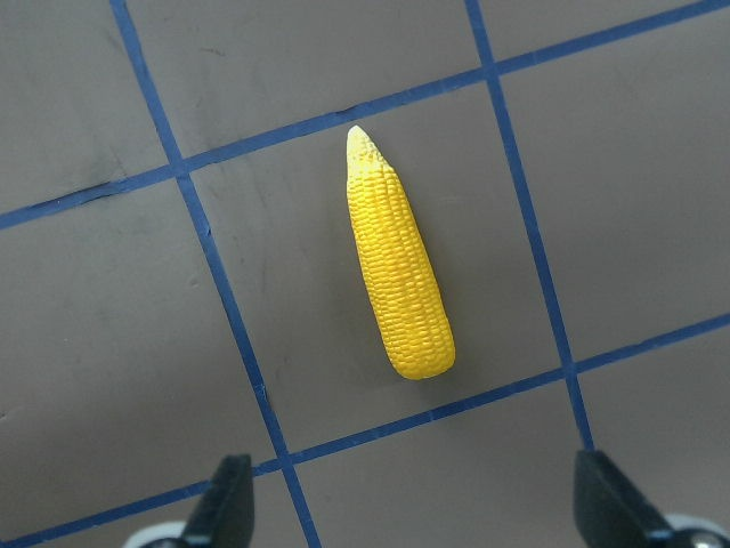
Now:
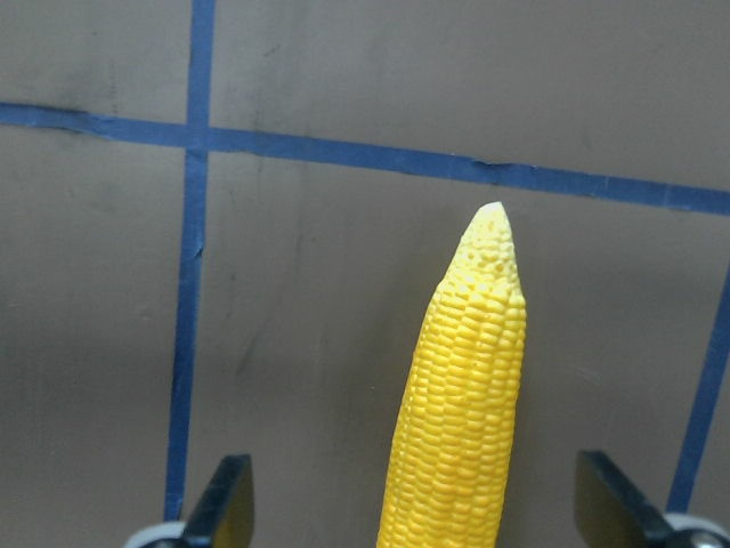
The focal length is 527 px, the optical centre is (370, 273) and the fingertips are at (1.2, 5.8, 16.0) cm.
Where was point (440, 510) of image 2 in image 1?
[401, 291]
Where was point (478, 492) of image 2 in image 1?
[415, 273]
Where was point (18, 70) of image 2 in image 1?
[58, 175]
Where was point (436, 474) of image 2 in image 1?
[388, 274]
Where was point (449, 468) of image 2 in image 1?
[394, 267]
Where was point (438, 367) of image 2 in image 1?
[364, 220]
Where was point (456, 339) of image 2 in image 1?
[366, 201]
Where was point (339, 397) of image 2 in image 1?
[326, 278]
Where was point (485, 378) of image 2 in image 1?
[389, 212]
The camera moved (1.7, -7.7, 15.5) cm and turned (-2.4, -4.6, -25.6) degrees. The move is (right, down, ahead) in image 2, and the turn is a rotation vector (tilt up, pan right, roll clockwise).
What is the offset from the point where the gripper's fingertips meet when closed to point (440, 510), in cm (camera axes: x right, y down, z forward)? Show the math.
Same point in image 1: (401, 291)
Lens distortion: small
Without the rotation = (401, 291) rotated by (2.4, 4.6, 25.6) degrees = (436, 291)
Parallax in y = 291 − 510 = -219 px
Pixels from centre = 291 − 273 = 18 px
Depth = (focal length × move down − pixels from centre × move ahead) / parallax = (527 × (-7.7) − 18 × 15.5) / (-219) = (-4057.9 − 279) / (-219) = -4336.9 / (-219) = 19.8 cm
Right of the camera = (x − centre x) × depth / focal length = (440 − 370) × 19.8 / 527 = 2.6 cm
Down from the camera = (y − centre y) × depth / focal length = (510 − 273) × 19.8 / 527 = 8.9 cm
From the fingertips = (right, down, depth) − fingertips = (2.6, 8.9, 19.8) − (1.2, 5.8, 16.0) = (1.4, 3.1, 3.8) cm
Would closing now pinch that exact spot? no
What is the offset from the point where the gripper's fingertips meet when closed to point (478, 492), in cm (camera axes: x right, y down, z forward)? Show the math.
Same point in image 1: (415, 273)
Lens distortion: small
Without the rotation = (415, 273) rotated by (2.4, 4.6, 25.6) degrees = (457, 281)
Parallax in y = 281 − 492 = -211 px
Pixels from centre = 281 − 273 = 8 px
Depth = (focal length × move down − pixels from centre × move ahead) / parallax = (527 × (-7.7) − 8 × 15.5) / (-211) = (-4057.9 − 124) / (-211) = -4181.9 / (-211) = 19.8 cm
Right of the camera = (x − centre x) × depth / focal length = (478 − 370) × 19.8 / 527 = 4.1 cm
Down from the camera = (y − centre y) × depth / focal length = (492 − 273) × 19.8 / 527 = 8.2 cm
From the fingertips = (right, down, depth) − fingertips = (4.1, 8.2, 19.8) − (1.2, 5.8, 16.0) = (2.9, 2.4, 3.8) cm
Would closing now pinch that exact spot? no
